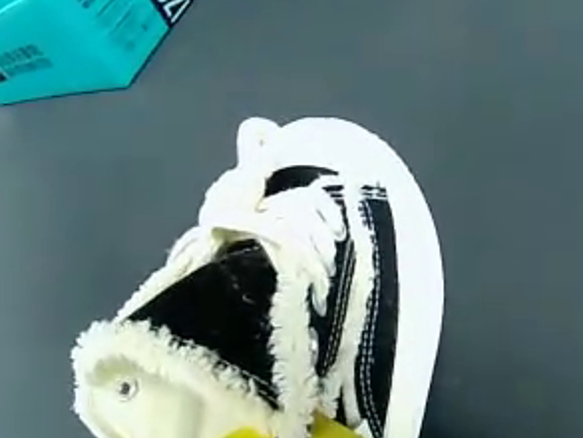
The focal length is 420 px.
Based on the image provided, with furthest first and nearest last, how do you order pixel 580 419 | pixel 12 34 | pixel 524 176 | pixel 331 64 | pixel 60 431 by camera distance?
1. pixel 12 34
2. pixel 331 64
3. pixel 60 431
4. pixel 524 176
5. pixel 580 419

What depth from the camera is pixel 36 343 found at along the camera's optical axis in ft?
0.916

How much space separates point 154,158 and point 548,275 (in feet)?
0.950

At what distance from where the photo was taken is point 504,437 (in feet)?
0.521

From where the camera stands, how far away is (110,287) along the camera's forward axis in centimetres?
27.7

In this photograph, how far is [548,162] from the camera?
0.703 ft

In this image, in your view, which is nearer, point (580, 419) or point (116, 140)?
point (580, 419)

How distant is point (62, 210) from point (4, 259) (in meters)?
0.091

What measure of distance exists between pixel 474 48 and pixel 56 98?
1.520 ft

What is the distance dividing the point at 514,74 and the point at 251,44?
0.728ft

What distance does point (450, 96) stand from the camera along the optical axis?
0.258m

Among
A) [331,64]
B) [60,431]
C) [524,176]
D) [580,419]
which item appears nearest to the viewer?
[580,419]

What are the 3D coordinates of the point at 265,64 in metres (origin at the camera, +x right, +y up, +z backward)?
(-0.021, 0.129, -0.332)

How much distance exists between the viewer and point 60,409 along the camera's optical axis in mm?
243

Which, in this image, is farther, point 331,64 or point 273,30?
point 273,30

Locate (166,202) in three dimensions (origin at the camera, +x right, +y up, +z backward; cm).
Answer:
(-9.1, 1.3, -29.5)

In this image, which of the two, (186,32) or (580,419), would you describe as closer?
(580,419)

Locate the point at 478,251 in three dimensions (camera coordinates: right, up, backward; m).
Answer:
(0.099, -0.016, -0.206)

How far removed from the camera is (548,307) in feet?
0.589

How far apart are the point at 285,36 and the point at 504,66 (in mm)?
185

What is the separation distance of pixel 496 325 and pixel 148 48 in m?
0.401

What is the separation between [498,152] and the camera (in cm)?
22.8

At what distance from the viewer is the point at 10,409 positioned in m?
0.259
